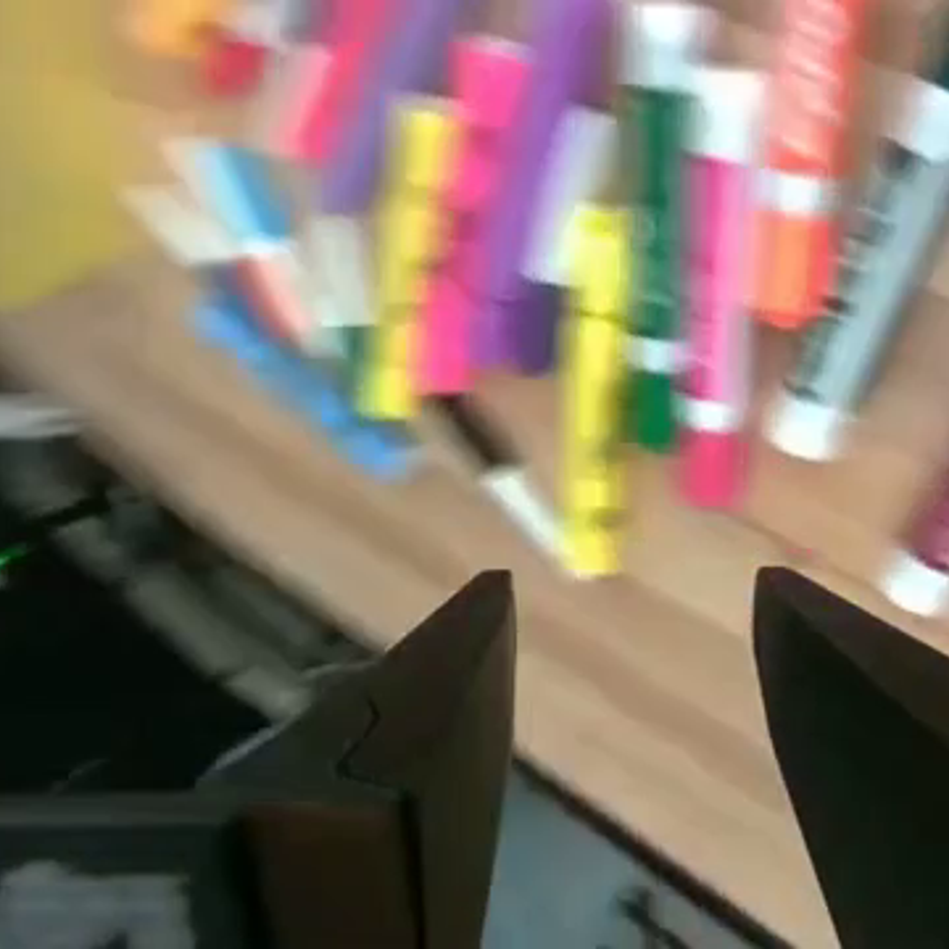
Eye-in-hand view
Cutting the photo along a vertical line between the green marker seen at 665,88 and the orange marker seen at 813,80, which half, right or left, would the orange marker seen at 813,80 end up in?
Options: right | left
right

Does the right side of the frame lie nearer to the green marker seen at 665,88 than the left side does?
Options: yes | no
yes

